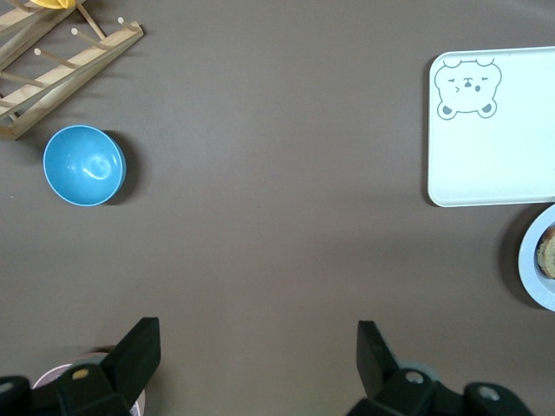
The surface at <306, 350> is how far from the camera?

Around 655 mm.

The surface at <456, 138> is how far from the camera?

Around 593 mm.

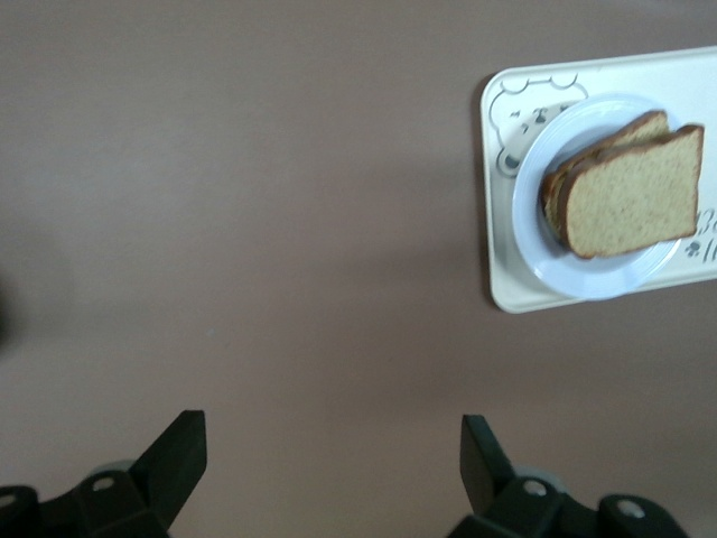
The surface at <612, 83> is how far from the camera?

Around 474 mm.

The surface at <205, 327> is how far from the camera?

Around 474 mm.

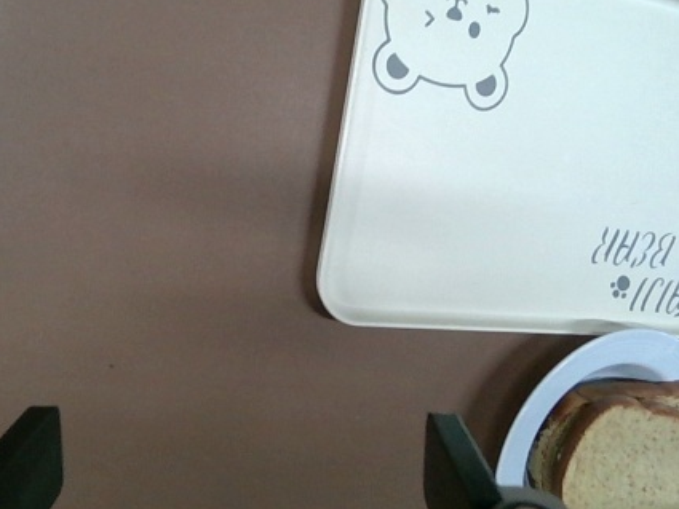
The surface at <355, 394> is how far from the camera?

Around 443 mm.

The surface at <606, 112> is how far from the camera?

Around 472 mm.

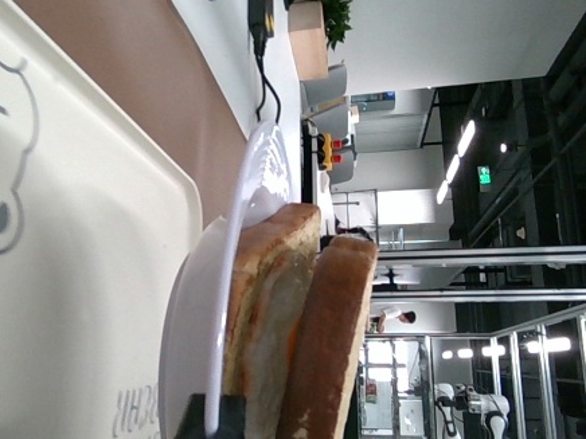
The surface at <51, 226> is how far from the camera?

Around 266 mm.

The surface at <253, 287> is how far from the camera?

Around 187 mm.

